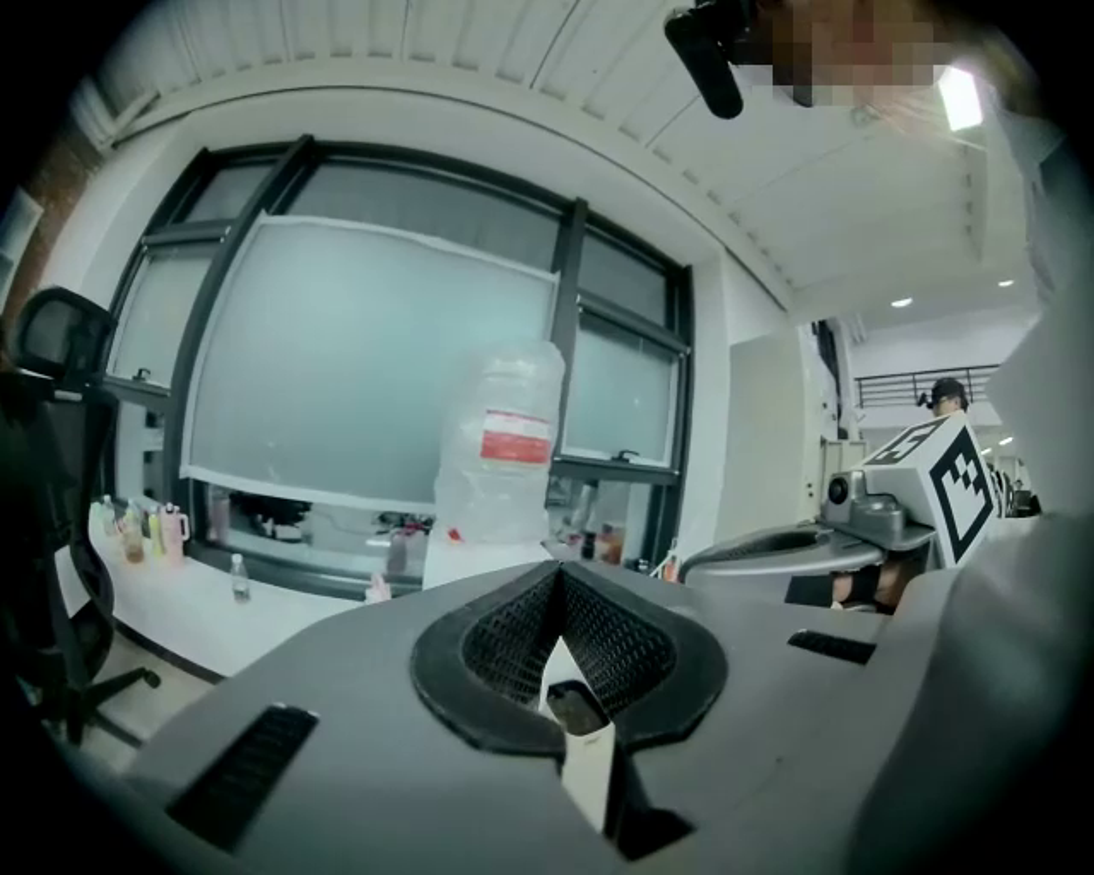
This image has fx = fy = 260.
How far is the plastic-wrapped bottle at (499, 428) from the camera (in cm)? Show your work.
Physical size ~ 41.5 cm
Edges: (488, 542), (508, 345)
Size in the image = sqrt((508 - 488)**2 + (542 - 345)**2) = 198 px
Distance from the camera = focal length * physical size / size in the image = 260 * 41.5 / 198 = 54.5 cm
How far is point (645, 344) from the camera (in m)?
1.376
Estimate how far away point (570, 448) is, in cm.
119.0
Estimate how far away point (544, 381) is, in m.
0.547
